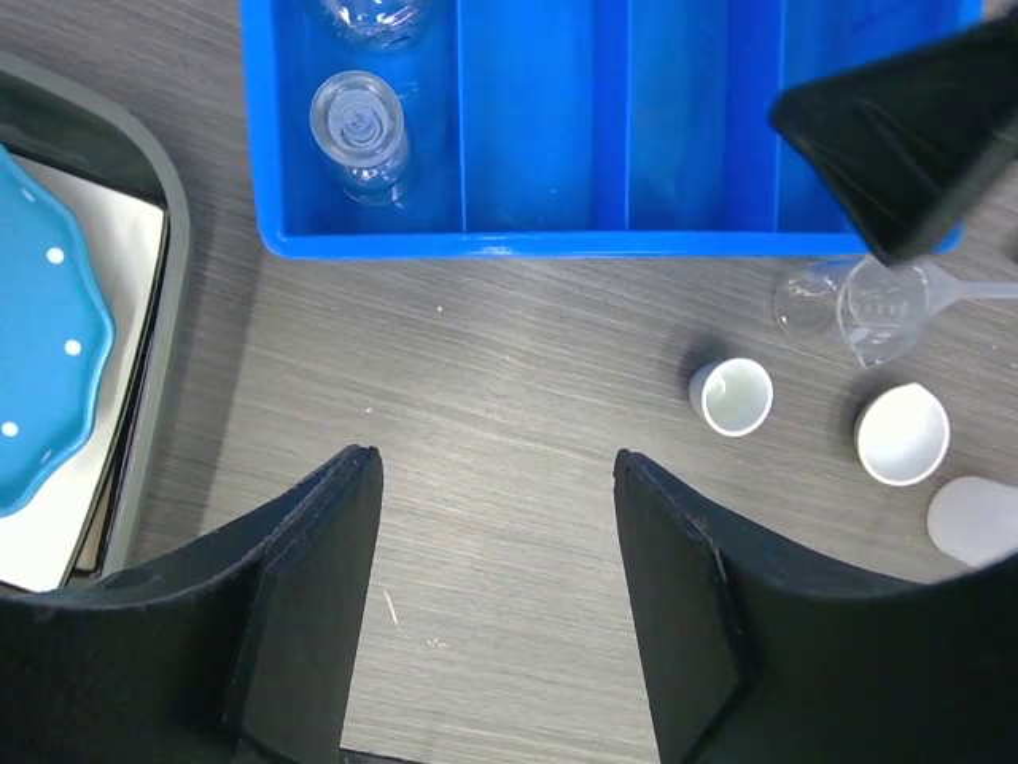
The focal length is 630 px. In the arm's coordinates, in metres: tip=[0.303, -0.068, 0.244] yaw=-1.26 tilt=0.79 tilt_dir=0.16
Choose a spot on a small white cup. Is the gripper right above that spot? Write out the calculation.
Small white cup: at (729, 390)
Where the gripper would land: (440, 379)
Offset right in the picture ≈ 0.174 m
Offset up in the picture ≈ -0.007 m
Picture right, in the arm's axes = (cos(yaw), sin(yaw)) = (cos(-1.26), sin(-1.26)) = (0.306, -0.952)
Picture up, in the arm's axes = (-sin(yaw), cos(yaw)) = (0.952, 0.306)
Move = offset right · picture right + offset up · picture up = 0.174 · (0.306, -0.952) + (-0.007) · (0.952, 0.306) = (0.047, -0.168) m
Goal = tip + move = (0.303, -0.068) + (0.047, -0.168) = (0.350, -0.236) m
Length of the move = √(0.047² + (-0.168)²) = 0.174 m
Lined up (within 0.02 m)? 0.174 ≥ 0.02, so no
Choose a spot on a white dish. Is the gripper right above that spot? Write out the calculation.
White dish: at (902, 430)
Where the gripper would land: (440, 379)
Offset right in the picture ≈ 0.305 m
Offset up in the picture ≈ -0.036 m
Picture right, in the arm's axes = (cos(yaw), sin(yaw)) = (cos(-1.26), sin(-1.26)) = (0.306, -0.952)
Picture up, in the arm's axes = (-sin(yaw), cos(yaw)) = (0.952, 0.306)
Move = offset right · picture right + offset up · picture up = 0.305 · (0.306, -0.952) + (-0.036) · (0.952, 0.306) = (0.059, -0.301) m
Goal = tip + move = (0.303, -0.068) + (0.059, -0.301) = (0.362, -0.369) m
Length of the move = √(0.059² + (-0.301)²) = 0.307 m
Lined up (within 0.02 m)? 0.307 ≥ 0.02, so no
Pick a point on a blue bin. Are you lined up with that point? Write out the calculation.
Blue bin: at (584, 128)
Where the gripper would land: (440, 379)
Offset right in the picture ≈ 0.085 m
Offset up in the picture ≈ 0.148 m
Picture right, in the arm's axes = (cos(yaw), sin(yaw)) = (cos(-1.26), sin(-1.26)) = (0.306, -0.952)
Picture up, in the arm's axes = (-sin(yaw), cos(yaw)) = (0.952, 0.306)
Move = offset right · picture right + offset up · picture up = 0.085 · (0.306, -0.952) + 0.148 · (0.952, 0.306) = (0.167, -0.036) m
Goal = tip + move = (0.303, -0.068) + (0.167, -0.036) = (0.470, -0.104) m
Length of the move = √(0.167² + (-0.036)²) = 0.171 m
Lined up (within 0.02 m)? 0.171 ≥ 0.02, so no
